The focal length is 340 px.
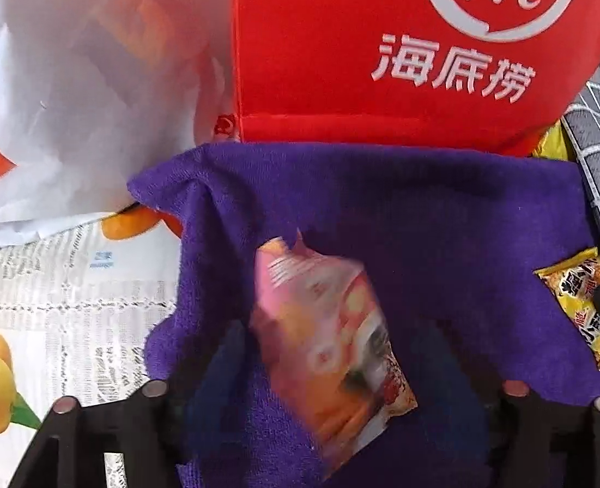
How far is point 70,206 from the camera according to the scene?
0.151 meters

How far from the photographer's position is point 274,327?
0.129 meters

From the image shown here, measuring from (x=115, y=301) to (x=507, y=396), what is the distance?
18.1 cm

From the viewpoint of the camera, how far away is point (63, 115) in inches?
4.09

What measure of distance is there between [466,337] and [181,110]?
201mm

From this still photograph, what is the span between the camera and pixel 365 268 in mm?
180

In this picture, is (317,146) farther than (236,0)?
Yes

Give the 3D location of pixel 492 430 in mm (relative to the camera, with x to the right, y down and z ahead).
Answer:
(44, 45, 60)

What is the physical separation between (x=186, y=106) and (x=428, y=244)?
0.161 meters

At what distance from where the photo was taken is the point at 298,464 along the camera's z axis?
0.131 meters

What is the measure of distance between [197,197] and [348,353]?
0.325 feet

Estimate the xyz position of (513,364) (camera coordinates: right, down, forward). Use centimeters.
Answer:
(12.3, 7.3, 15.9)

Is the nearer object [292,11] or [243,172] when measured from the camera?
[292,11]

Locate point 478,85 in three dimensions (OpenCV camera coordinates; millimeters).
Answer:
(95, -86, 149)

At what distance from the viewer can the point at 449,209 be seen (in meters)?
0.199

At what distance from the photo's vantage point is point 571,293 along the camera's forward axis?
0.164 m

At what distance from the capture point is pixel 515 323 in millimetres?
171

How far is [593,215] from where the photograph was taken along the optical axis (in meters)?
0.189

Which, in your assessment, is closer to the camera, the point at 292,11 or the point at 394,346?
the point at 292,11

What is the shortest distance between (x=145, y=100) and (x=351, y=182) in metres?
0.119

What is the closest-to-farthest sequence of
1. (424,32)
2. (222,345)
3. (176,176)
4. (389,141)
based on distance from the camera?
(222,345) → (424,32) → (176,176) → (389,141)

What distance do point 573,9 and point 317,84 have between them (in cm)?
14.5

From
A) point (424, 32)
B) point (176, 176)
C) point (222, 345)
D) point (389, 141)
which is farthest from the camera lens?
point (389, 141)
